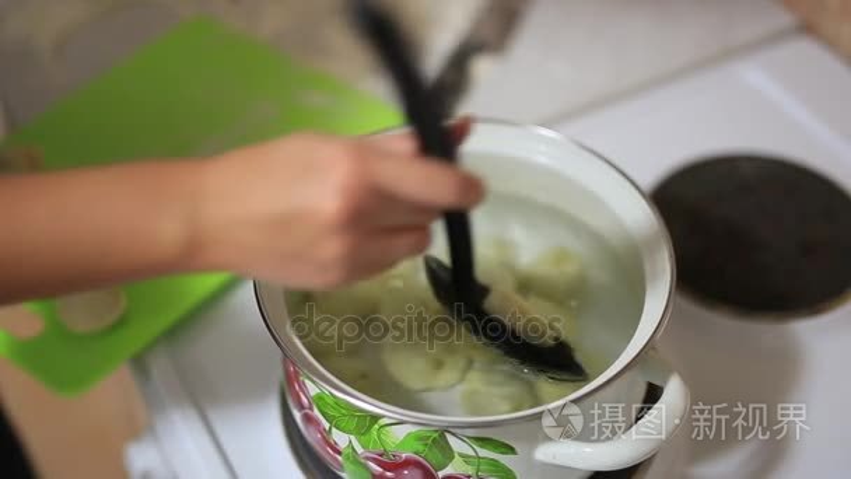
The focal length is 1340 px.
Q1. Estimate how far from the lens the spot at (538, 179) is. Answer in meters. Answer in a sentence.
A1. Looking through the camera, the spot at (538, 179) is about 0.788 meters away.

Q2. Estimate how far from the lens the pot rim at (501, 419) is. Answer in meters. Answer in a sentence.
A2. Looking through the camera, the pot rim at (501, 419) is about 0.640 meters away.

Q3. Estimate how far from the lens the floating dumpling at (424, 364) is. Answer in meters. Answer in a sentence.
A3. Looking through the camera, the floating dumpling at (424, 364) is about 0.733 meters away.

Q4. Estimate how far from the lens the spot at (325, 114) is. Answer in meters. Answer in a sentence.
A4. Looking through the camera, the spot at (325, 114) is about 0.998 meters away.

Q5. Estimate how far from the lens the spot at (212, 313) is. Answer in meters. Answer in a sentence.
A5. Looking through the camera, the spot at (212, 313) is about 0.853 meters away.

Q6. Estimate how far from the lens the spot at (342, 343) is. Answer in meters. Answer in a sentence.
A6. Looking through the camera, the spot at (342, 343) is about 0.741 meters away.

